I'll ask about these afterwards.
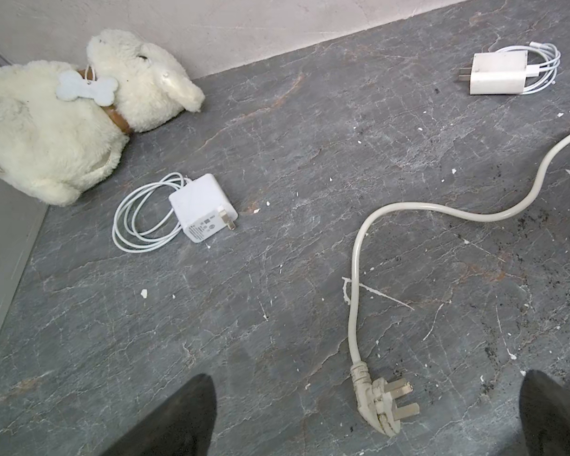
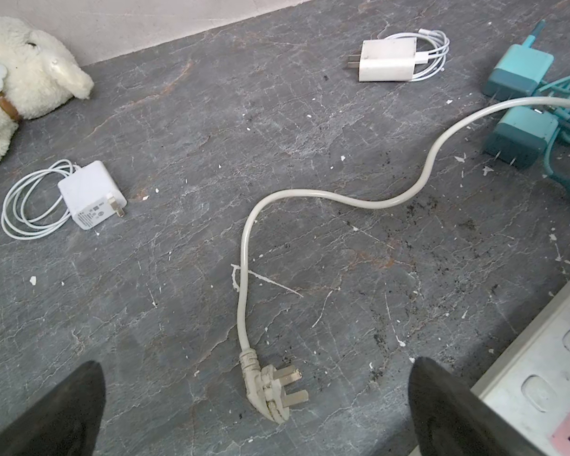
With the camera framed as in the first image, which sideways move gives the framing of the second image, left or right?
Right
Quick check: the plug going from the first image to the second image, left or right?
Left
